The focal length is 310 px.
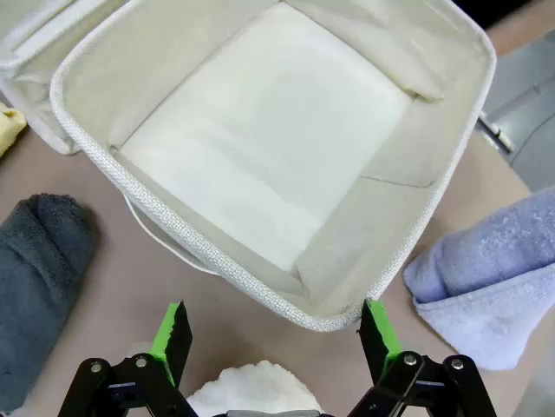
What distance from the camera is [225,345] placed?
244mm

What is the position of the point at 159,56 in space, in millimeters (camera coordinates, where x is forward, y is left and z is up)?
(214, 93, 123)

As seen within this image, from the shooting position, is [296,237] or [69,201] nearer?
[69,201]

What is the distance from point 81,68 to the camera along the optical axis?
14.9 cm

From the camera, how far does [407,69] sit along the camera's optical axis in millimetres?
293

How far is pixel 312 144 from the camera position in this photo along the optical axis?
286 mm

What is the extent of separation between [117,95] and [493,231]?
284 mm

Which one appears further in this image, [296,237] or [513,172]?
[513,172]

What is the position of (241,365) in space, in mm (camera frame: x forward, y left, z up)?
(243, 30, -126)

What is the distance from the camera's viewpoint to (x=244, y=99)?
28.4 centimetres

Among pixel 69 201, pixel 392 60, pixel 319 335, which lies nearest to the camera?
pixel 69 201

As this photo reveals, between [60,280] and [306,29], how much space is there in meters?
0.340

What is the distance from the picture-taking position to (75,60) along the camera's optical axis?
0.463 ft

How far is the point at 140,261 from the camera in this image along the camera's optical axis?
0.812 ft

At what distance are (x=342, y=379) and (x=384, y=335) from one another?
185mm

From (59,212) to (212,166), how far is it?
0.436ft

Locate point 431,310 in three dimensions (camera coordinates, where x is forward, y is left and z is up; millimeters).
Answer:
(241, -132, -83)

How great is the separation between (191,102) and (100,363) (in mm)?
248

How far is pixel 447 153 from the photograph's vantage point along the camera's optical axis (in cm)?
17.1

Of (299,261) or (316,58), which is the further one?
(316,58)

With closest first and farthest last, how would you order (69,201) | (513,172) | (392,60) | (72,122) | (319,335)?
(72,122) < (69,201) < (319,335) < (392,60) < (513,172)

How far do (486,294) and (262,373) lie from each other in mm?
168

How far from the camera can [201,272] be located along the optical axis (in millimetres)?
254
